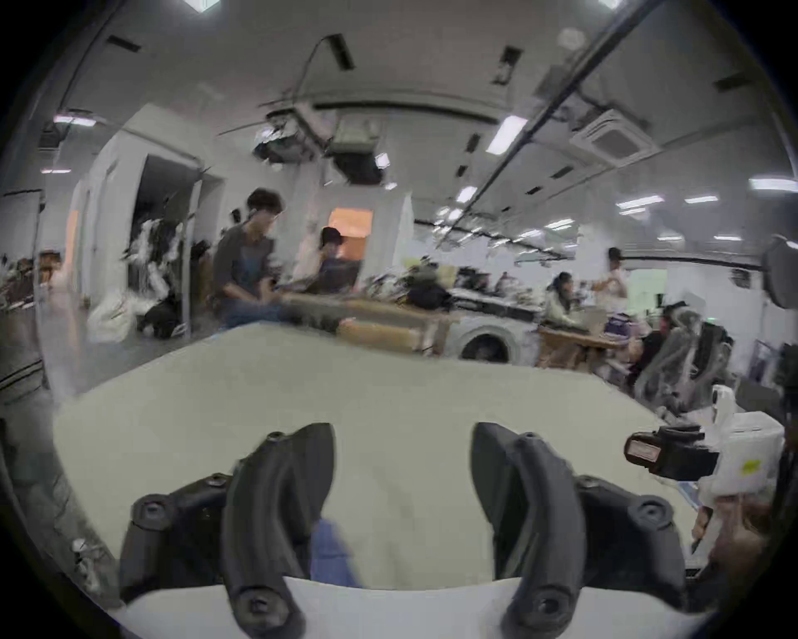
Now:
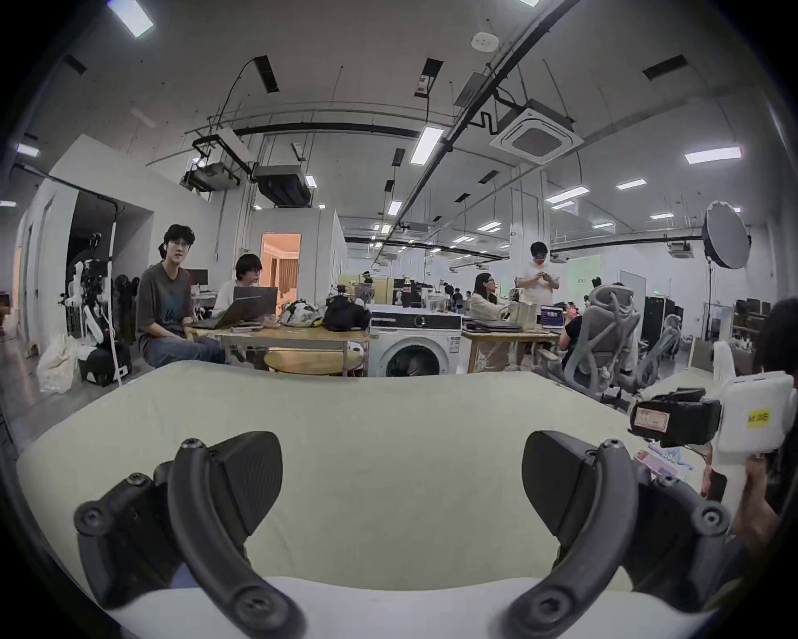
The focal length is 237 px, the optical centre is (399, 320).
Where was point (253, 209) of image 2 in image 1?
[324, 184]
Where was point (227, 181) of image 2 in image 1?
[299, 155]
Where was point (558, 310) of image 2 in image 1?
[623, 320]
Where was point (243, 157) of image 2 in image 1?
[319, 132]
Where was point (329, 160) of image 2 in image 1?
[402, 141]
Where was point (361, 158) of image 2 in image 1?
[434, 142]
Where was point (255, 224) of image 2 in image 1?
[325, 198]
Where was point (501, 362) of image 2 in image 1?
[563, 362]
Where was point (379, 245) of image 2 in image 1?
[445, 230]
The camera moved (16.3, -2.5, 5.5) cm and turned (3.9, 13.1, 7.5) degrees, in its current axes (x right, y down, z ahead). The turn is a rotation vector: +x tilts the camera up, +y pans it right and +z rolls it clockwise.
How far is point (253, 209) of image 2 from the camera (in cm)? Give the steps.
Match in image 1: (324, 184)
Lens distortion: too large to triangulate
Depth by eye ≈ 514.8 cm
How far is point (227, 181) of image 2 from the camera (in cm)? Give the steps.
Match in image 1: (299, 155)
Lens distortion: too large to triangulate
Depth by eye ≈ 390.2 cm
